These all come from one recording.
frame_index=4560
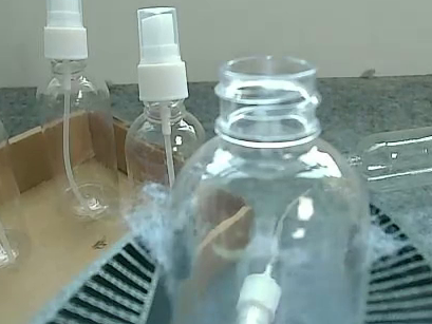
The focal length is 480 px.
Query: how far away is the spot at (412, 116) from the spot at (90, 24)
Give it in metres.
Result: 0.305
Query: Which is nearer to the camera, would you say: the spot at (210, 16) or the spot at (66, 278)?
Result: spot at (66, 278)
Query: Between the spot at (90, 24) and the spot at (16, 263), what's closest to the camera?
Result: spot at (16, 263)
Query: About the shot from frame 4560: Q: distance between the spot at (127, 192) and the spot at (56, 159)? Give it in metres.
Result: 0.064
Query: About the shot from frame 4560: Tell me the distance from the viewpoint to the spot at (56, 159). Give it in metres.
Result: 0.283
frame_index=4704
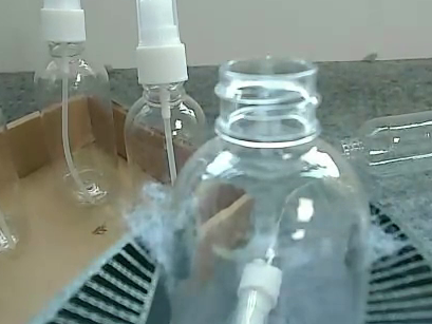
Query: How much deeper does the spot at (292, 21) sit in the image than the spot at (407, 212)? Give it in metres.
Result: 0.137
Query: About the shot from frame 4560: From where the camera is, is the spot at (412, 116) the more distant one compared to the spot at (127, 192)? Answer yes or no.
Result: yes
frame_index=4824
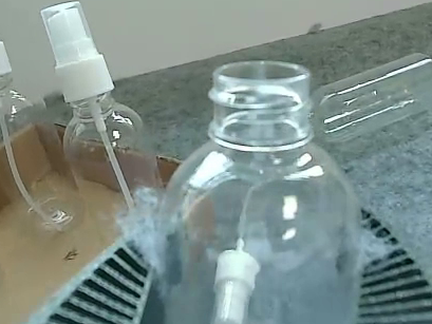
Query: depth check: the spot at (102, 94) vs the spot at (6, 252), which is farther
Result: spot at (6, 252)
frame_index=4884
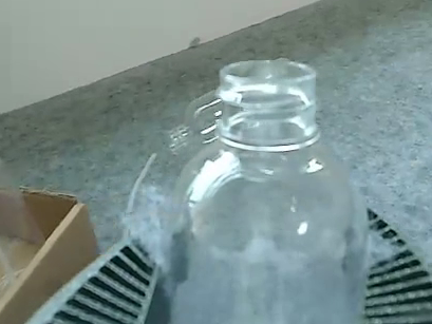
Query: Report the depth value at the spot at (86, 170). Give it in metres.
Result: 0.365
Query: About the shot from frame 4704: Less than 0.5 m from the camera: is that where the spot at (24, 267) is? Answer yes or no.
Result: yes
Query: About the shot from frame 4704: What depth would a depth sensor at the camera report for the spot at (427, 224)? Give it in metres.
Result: 0.301
